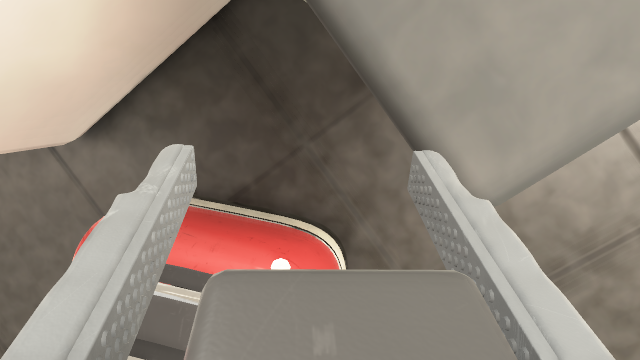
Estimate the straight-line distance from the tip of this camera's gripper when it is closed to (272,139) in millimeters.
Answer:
682

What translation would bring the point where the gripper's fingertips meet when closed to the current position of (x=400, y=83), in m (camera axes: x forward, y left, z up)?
(0.042, -0.044, 0.041)

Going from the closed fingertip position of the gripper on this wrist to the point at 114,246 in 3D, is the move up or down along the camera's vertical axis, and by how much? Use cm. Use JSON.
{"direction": "down", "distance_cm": 2.0}

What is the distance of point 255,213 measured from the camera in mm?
801

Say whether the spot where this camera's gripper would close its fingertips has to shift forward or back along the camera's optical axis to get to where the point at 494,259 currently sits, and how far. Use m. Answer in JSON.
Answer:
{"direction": "back", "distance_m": 0.061}

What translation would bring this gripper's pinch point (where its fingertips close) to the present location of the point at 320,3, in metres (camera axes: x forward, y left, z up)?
(0.047, -0.006, 0.081)

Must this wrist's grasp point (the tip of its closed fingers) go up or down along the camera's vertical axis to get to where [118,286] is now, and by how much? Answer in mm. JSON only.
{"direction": "down", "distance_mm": 27}

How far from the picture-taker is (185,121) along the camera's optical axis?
868mm

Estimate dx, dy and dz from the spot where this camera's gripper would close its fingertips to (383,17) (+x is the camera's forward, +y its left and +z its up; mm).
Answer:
(37, -35, 70)

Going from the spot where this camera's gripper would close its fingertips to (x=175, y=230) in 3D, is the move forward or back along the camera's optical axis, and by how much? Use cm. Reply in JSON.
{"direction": "back", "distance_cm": 3.2}

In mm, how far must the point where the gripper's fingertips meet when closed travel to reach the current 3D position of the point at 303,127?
664

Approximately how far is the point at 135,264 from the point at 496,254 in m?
0.086

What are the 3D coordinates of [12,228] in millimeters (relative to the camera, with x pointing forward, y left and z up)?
(997, 691, -109)

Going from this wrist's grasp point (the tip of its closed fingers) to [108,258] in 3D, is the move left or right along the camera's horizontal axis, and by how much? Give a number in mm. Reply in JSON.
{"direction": "left", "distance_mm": 42}

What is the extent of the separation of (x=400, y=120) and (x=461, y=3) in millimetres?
59

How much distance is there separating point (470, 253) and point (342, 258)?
2.263 ft

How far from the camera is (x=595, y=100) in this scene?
0.194 meters

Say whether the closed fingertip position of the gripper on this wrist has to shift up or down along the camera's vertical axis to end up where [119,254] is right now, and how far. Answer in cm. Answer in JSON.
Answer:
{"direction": "down", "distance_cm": 2.2}

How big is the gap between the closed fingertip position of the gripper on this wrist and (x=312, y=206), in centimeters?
68.4

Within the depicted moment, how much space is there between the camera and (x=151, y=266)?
112 mm
